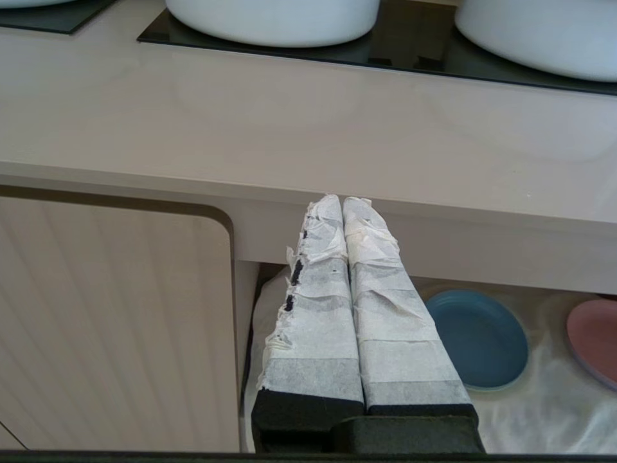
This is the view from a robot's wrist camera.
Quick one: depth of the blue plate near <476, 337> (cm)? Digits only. 77.1
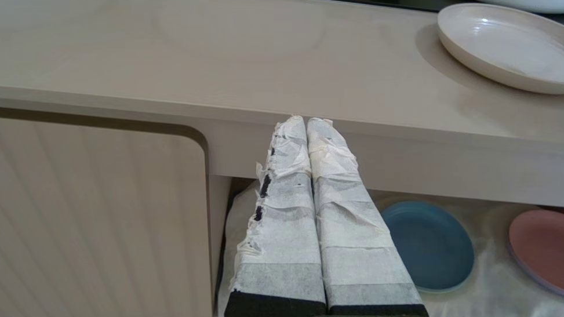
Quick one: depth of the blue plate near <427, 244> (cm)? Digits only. 78.1
